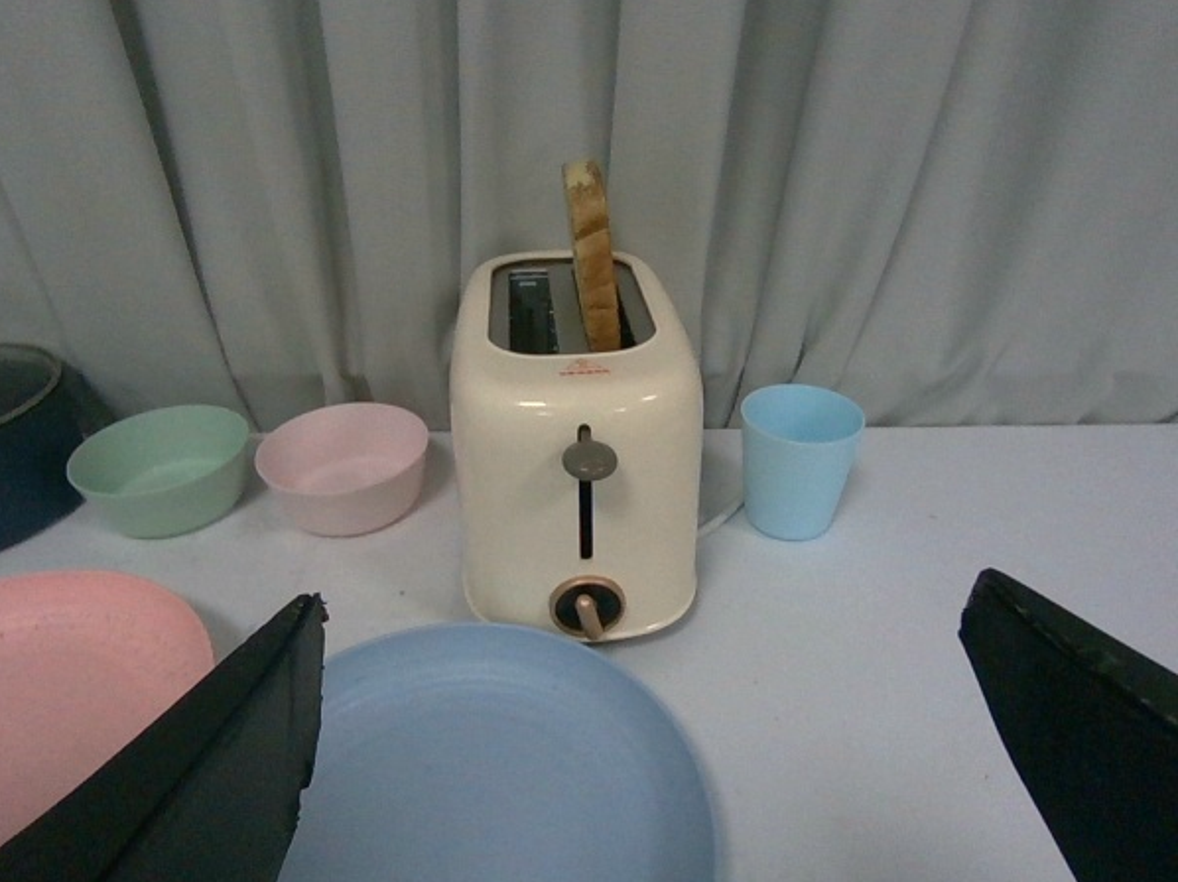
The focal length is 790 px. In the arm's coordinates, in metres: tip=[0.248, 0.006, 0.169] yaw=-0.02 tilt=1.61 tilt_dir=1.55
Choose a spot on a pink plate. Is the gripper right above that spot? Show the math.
Pink plate: pixel (38, 709)
Going straight down, the gripper lands: below the picture
Gap right in the picture ≈ -0.280 m
Gap up in the picture ≈ 0.207 m
Picture right, in the arm's axes = (cos(yaw), sin(yaw)) = (cos(-0.02), sin(-0.02)) = (1.000, -0.020)
Picture up, in the arm's axes = (-sin(yaw), cos(yaw)) = (0.020, 1.000)
Move = gap right · picture right + gap up · picture up = -0.280 · (1.000, -0.020) + 0.207 · (0.020, 1.000) = (-0.276, 0.213) m
New position = tip + move = (0.248, 0.006) + (-0.276, 0.213) = (-0.028, 0.219) m
Distance to move = √((-0.276)² + 0.213²) = 0.349 m
Lined up (within 0.02 m)? 0.349 ≥ 0.02, so no
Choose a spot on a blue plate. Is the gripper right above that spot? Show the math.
Blue plate: pixel (499, 756)
Going straight down, the gripper lands: below the picture
Gap right in the picture ≈ -0.040 m
Gap up in the picture ≈ 0.177 m
Picture right, in the arm's axes = (cos(yaw), sin(yaw)) = (cos(-0.02), sin(-0.02)) = (1.000, -0.020)
Picture up, in the arm's axes = (-sin(yaw), cos(yaw)) = (0.020, 1.000)
Move = gap right · picture right + gap up · picture up = -0.040 · (1.000, -0.020) + 0.177 · (0.020, 1.000) = (-0.036, 0.178) m
New position = tip + move = (0.248, 0.006) + (-0.036, 0.178) = (0.212, 0.184) m
Distance to move = √((-0.036)² + 0.178²) = 0.182 m
Lined up (within 0.02 m)? 0.182 ≥ 0.02, so no
